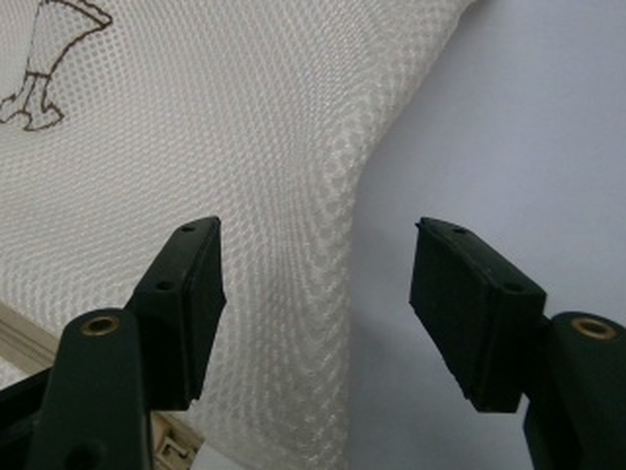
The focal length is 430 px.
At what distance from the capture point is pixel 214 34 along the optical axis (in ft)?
0.610

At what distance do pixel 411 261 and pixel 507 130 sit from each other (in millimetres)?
65

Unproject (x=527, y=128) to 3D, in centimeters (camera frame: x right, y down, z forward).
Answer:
(7.8, -3.9, 16.0)

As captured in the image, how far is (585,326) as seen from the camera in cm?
7.3

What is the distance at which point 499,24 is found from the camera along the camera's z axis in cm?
19.1

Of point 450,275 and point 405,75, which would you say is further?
point 405,75

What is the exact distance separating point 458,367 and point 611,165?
108 millimetres

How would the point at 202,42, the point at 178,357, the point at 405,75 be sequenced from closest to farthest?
the point at 178,357, the point at 405,75, the point at 202,42

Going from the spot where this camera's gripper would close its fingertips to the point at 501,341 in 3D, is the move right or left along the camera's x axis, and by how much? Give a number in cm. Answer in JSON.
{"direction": "right", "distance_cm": 3.2}

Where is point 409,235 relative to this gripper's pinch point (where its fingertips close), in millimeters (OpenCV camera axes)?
(31, -6, 31)

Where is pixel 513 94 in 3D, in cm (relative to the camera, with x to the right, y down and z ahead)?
(7.7, -5.4, 16.9)

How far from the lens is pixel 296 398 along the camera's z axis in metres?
0.094

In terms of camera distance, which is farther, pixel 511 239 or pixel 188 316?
pixel 511 239

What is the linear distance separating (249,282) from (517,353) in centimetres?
7.8

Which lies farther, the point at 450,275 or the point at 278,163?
the point at 278,163

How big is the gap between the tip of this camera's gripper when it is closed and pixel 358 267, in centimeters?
3.2

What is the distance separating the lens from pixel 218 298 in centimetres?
9.2

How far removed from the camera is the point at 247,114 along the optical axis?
6.74 inches

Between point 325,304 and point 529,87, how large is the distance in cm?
13.1

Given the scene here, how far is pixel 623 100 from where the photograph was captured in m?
0.163

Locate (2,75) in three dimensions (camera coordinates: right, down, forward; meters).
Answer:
(-0.166, -0.086, 0.214)

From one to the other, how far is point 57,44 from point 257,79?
11.8 centimetres

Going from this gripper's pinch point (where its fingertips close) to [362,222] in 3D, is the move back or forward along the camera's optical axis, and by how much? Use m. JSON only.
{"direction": "forward", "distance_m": 0.035}

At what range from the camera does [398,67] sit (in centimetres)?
12.9

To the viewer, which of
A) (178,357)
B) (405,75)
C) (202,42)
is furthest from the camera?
(202,42)

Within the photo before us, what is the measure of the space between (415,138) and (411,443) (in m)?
0.104

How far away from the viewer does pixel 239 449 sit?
9.5 cm
